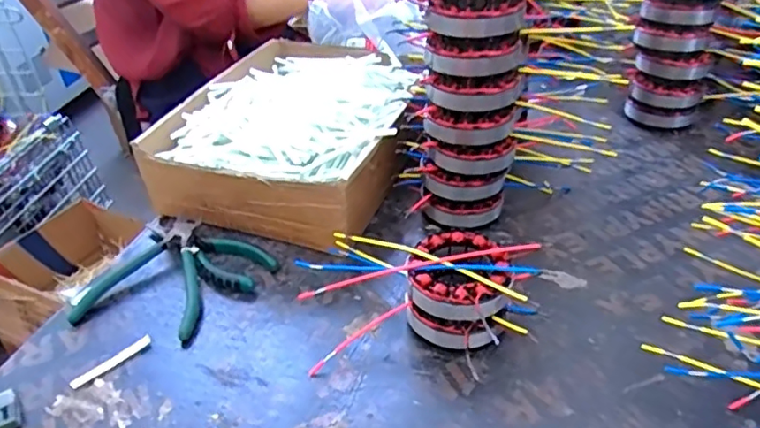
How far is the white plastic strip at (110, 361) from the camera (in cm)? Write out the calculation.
Edges: (71, 387), (151, 338)
True size ~ 7.8 cm
Size in pixels = sqrt((151 - 71)**2 + (387 - 338)**2) = 94 px
Focal length ~ 590 px
Distance = focal length * true size / size in pixels = 590 * 7.8 / 94 = 49.0 cm
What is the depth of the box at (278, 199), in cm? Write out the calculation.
Edges: (130, 144), (396, 144)
True size ~ 31.7 cm
Size in pixels = 396 - 130 = 266 px
Distance = focal length * true size / size in pixels = 590 * 31.7 / 266 = 70.3 cm
